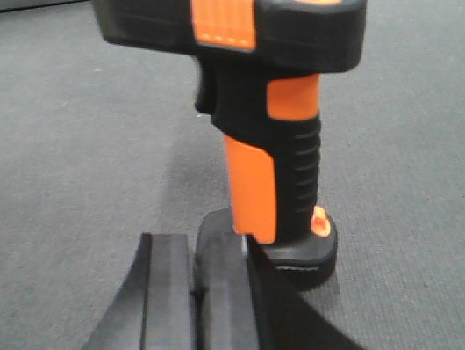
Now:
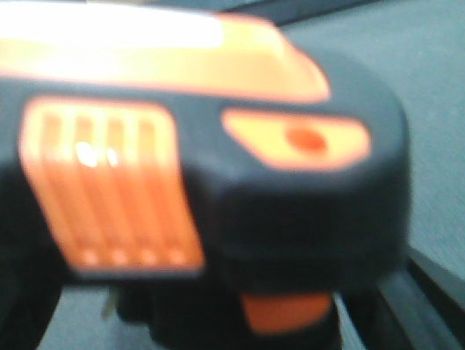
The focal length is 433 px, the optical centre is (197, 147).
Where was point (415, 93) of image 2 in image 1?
[443, 41]
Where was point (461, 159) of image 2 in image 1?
[461, 94]
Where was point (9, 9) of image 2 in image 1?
out of view
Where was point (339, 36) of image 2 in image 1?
out of view
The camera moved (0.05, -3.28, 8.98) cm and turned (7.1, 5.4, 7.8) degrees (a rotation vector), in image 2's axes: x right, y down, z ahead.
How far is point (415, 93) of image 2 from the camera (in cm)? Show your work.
Same point in image 1: (443, 41)
Lens distortion: small
Corrected for the turn = (443, 41) rotated by (-7.1, -5.4, -7.8) degrees = (375, 73)
Parallax in x = 375 - 415 = -40 px
Pixels from centre = 375 - 197 = 178 px
Depth = (focal length · move right - pixels from centre · move ahead) / parallax = (433 · 0.05 - 178 · 8.98) / (-40) = (21.65 - 1598.44) / (-40) = -1576.79 / (-40) = 39.4 cm
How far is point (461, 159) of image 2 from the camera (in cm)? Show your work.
Same point in image 1: (461, 94)
Lens distortion: small
Corrected for the turn = (461, 94) rotated by (-7.1, -5.4, -7.8) degrees = (400, 119)
Parallax in x = 400 - 461 = -61 px
Pixels from centre = 400 - 197 = 203 px
Depth = (focal length · move right - pixels from centre · move ahead) / parallax = (433 · 0.05 - 203 · 8.98) / (-61) = (21.65 - 1822.94) / (-61) = -1801.29 / (-61) = 29.5 cm
